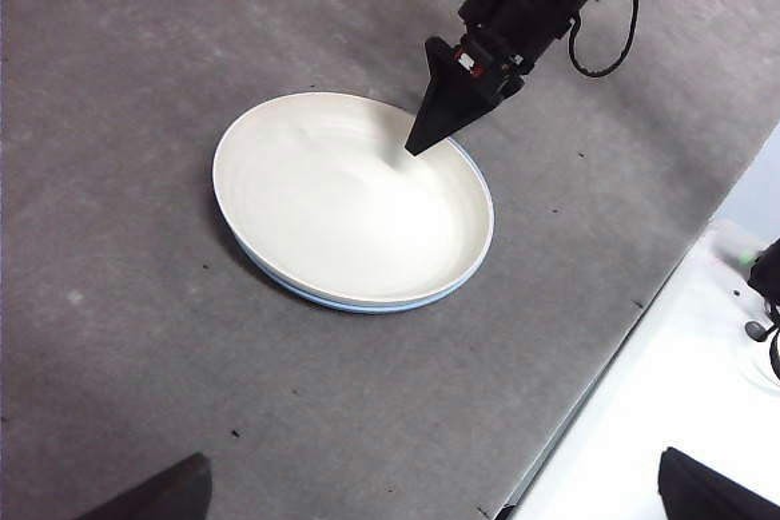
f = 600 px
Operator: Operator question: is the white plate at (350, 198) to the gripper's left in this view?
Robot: yes
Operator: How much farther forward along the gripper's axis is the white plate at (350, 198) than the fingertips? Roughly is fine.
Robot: 36 cm along the approach axis.
